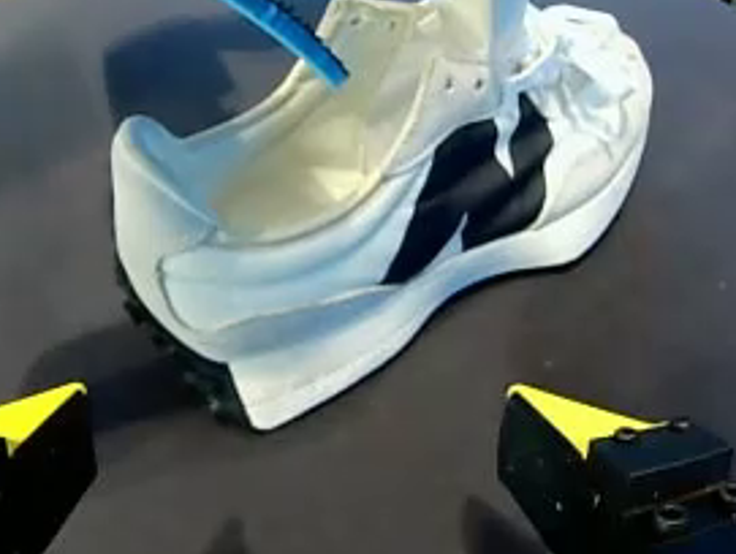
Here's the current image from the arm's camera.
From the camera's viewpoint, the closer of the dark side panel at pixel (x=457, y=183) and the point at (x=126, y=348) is the dark side panel at pixel (x=457, y=183).
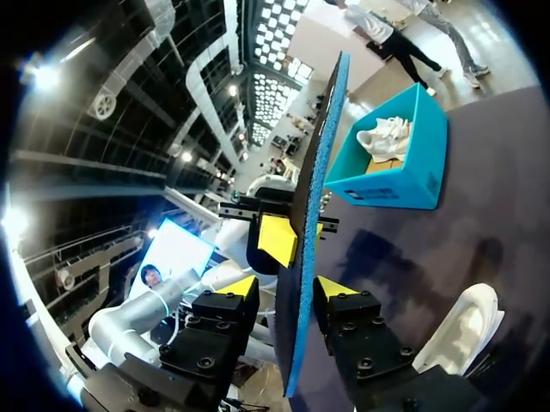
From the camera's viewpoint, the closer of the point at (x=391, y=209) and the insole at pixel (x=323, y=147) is the insole at pixel (x=323, y=147).
